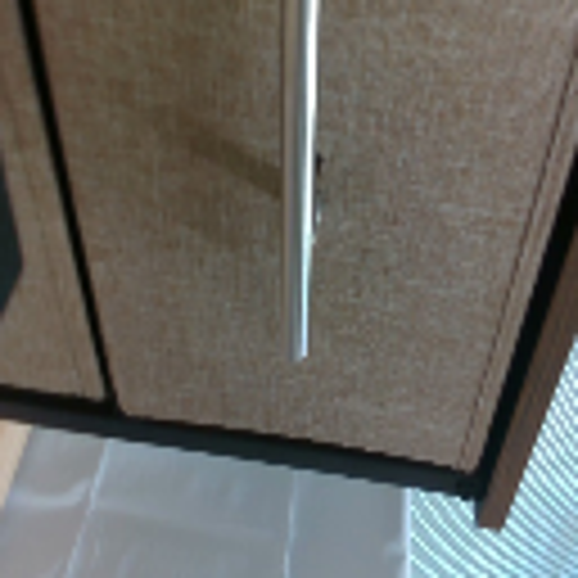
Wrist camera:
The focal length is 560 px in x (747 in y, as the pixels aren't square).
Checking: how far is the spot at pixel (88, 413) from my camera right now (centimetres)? ~32.2cm
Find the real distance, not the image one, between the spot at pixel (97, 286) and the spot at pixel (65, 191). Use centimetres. ~3.9cm
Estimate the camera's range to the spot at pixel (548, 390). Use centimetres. ~26.9cm
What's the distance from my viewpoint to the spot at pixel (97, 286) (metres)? ~0.273m
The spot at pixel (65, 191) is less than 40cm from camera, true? Yes
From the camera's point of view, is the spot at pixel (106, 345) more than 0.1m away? Yes
